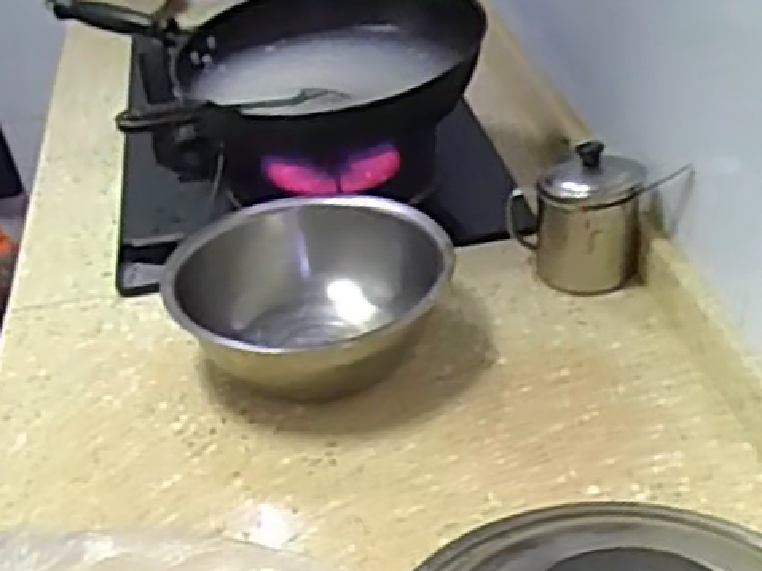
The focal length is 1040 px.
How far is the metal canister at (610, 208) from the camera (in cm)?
96.4
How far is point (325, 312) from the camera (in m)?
0.862
